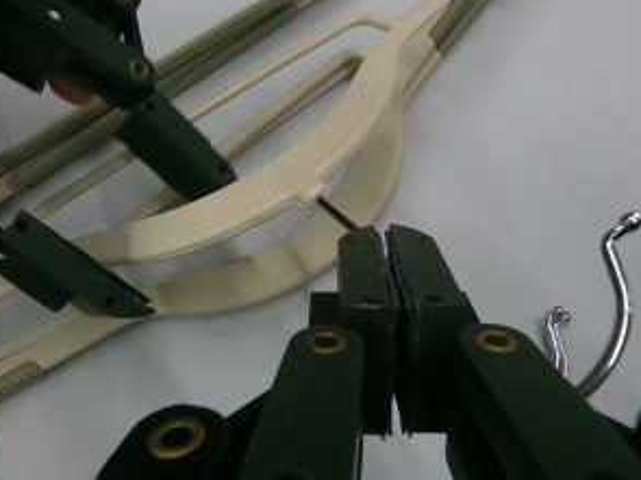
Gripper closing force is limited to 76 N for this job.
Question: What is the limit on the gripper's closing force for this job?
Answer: The gripper's closing force is limited to 76 N.

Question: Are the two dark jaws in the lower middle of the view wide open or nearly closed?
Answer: The two dark jaws are nearly closed, with only a narrow gap between them.

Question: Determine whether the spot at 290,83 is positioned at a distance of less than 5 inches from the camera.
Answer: Nope

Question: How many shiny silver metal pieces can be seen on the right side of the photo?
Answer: There are two shiny silver metal pieces on the right side.

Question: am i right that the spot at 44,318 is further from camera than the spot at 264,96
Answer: Nope

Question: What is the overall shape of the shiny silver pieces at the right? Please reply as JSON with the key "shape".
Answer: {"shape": "curved"}

